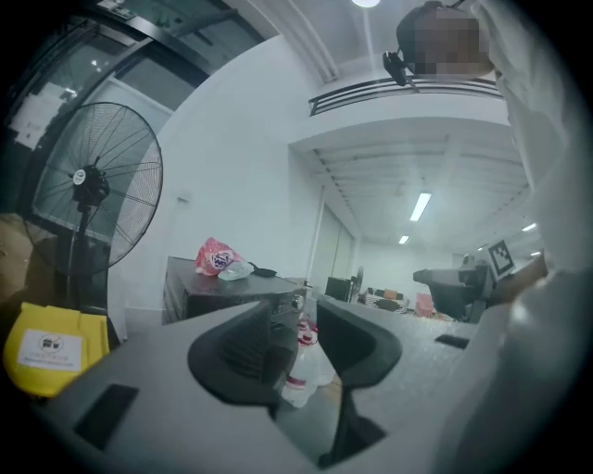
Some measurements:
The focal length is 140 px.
The surface at [387, 218] appears at a camera distance of 367 cm.
Straight-line distance, the surface at [317, 275] to the surface at [319, 135]: 273 cm.
The surface at [389, 247] has a depth from the camera of 561 cm.
From where the picture was taken, the surface at [317, 275] is about 313 cm away.
Between the surface at [334, 168] and the surface at [305, 335], the greater distance from the camera belongs to the surface at [334, 168].
For the surface at [319, 135] versus the surface at [311, 230], closer to the camera is the surface at [319, 135].
Between the surface at [334, 168] and the surface at [311, 230], the distance is 120 cm.
